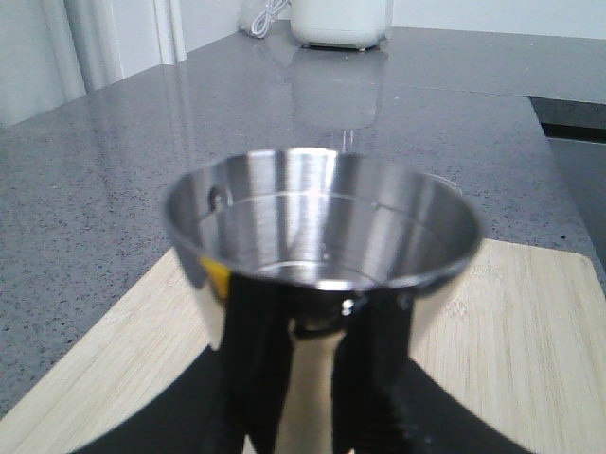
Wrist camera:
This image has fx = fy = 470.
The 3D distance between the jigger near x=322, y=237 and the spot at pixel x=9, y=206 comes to 38.3 centimetres.
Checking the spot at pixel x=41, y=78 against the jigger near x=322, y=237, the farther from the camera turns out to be the spot at pixel x=41, y=78.
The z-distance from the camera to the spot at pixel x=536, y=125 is 61.2 centimetres.
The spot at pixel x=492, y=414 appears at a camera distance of 21.8 centimetres.
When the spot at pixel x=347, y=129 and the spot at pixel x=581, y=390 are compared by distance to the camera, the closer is the spot at pixel x=581, y=390.
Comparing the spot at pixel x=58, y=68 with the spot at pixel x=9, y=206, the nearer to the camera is the spot at pixel x=9, y=206.
